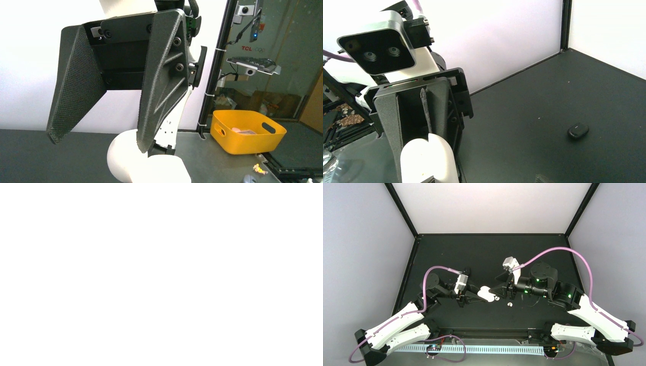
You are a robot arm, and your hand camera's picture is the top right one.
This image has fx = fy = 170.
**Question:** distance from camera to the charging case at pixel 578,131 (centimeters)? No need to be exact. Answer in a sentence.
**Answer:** Along the camera's viewing axis, the charging case at pixel 578,131 is 49 centimeters out.

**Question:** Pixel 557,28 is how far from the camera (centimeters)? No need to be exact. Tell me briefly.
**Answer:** The distance from the camera to pixel 557,28 is 85 centimeters.

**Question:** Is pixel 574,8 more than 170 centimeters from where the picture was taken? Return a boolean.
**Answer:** False

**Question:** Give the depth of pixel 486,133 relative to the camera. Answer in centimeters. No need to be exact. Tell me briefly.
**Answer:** The distance from the camera to pixel 486,133 is 59 centimeters.

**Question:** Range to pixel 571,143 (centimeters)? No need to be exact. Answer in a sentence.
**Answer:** The estimated depth of pixel 571,143 from the camera is 49 centimeters.

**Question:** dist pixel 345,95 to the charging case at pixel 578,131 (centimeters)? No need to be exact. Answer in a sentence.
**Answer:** The direct distance between pixel 345,95 and the charging case at pixel 578,131 works out to 81 centimeters.

